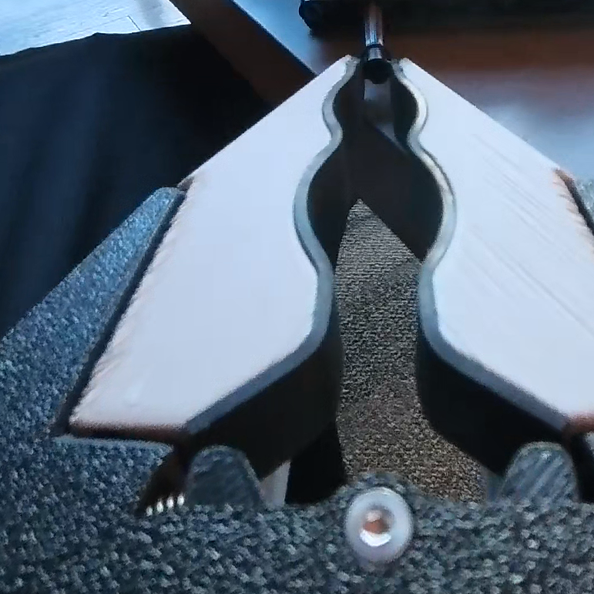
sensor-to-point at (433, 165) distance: 9.7 centimeters
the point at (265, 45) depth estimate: 17.3 centimeters
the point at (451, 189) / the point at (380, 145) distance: 5.2 centimeters
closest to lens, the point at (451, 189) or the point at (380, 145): the point at (451, 189)
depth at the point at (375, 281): 95.5 centimeters
